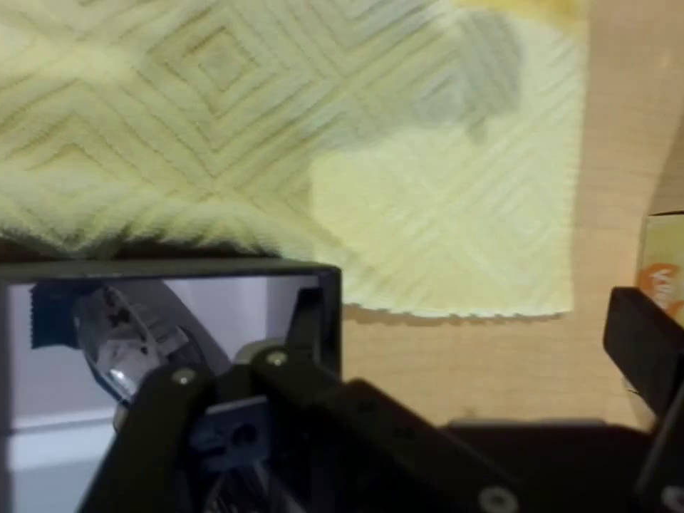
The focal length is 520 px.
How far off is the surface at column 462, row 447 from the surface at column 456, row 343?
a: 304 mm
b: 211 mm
b
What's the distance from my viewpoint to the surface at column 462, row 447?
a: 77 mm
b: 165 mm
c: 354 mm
a
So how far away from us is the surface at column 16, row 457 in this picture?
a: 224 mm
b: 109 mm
a
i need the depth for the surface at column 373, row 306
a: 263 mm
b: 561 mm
a
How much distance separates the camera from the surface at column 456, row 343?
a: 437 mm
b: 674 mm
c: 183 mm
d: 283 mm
d
